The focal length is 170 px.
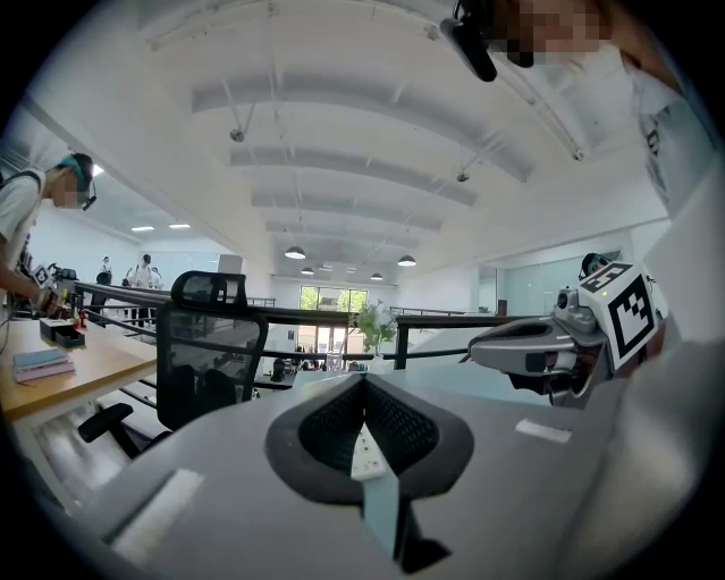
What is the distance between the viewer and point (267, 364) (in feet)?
18.09

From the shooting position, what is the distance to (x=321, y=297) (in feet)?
19.36

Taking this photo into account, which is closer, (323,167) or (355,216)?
(323,167)

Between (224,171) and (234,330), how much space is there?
3.93 metres

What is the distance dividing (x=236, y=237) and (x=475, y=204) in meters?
5.90

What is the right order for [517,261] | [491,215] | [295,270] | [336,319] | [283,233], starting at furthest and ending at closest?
[295,270], [283,233], [517,261], [491,215], [336,319]

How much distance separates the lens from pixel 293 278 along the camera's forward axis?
18.902 ft

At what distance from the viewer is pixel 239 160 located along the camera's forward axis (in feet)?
8.14

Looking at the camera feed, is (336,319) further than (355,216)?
No

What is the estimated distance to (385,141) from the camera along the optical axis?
225.5cm

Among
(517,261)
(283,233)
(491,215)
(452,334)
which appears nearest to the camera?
(452,334)

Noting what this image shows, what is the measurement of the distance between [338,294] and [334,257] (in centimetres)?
134.1

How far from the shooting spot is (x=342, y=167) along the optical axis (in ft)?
9.37

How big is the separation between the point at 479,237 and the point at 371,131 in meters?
3.17

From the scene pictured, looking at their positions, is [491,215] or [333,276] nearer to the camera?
[491,215]

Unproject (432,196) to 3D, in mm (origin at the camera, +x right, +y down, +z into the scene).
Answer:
(1592, -2107, 3455)

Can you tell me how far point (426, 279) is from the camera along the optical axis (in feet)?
17.92

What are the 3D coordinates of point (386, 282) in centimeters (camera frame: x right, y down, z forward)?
(88.1, -29.4, 630.8)

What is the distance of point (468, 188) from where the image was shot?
9.969 ft

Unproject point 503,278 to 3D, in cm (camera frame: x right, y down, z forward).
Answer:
(411.1, -32.6, 421.1)

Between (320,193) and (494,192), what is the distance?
3.94 meters

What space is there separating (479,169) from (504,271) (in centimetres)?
323.4

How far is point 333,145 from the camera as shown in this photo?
243.9cm
